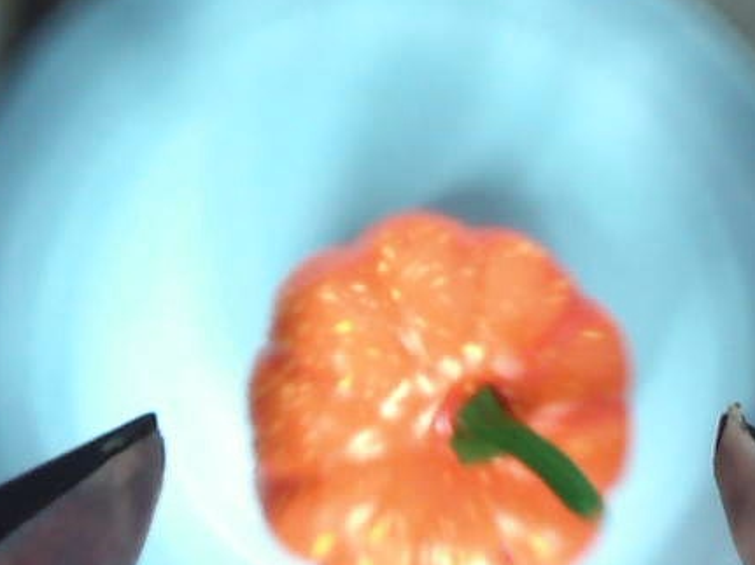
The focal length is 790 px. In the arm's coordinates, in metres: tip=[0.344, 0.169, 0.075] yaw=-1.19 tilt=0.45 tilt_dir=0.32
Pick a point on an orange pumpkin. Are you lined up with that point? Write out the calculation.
Orange pumpkin: at (419, 516)
Spot straight below the gripper: (441, 432)
Gap right in the image ~ -0.004 m
Gap up in the image ~ -0.015 m
Image right, in the arm's axes = (cos(yaw), sin(yaw)) = (cos(-1.19), sin(-1.19)) = (0.372, -0.928)
Image up, in the arm's axes = (-sin(yaw), cos(yaw)) = (0.928, 0.372)
Move = gap right * image right + gap up * image up = -0.004 * (0.372, -0.928) + (-0.015) * (0.928, 0.372) = (-0.015, -0.002) m
Goal = tip + move = (0.344, 0.169) + (-0.015, -0.002) = (0.329, 0.167) m
Distance to move = sqrt((-0.015)**2 + (-0.002)**2) = 0.015 m
Lined up (within 0.02 m)? 0.015 < 0.02, so yes
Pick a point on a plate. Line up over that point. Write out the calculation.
Plate: at (317, 62)
Spot straight below the gripper: (441, 432)
Gap right in the image ~ -0.030 m
Gap up in the image ~ 0.082 m
Image right, in the arm's axes = (cos(yaw), sin(yaw)) = (cos(-1.19), sin(-1.19)) = (0.372, -0.928)
Image up, in the arm's axes = (-sin(yaw), cos(yaw)) = (0.928, 0.372)
Move = gap right * image right + gap up * image up = -0.030 * (0.372, -0.928) + 0.082 * (0.928, 0.372) = (0.065, 0.058) m
Goal = tip + move = (0.344, 0.169) + (0.065, 0.058) = (0.409, 0.227) m
Distance to move = sqrt(0.065**2 + 0.058**2) = 0.087 m
Lined up before moving (within 0.02 m)? 0.087 >= 0.02, so no
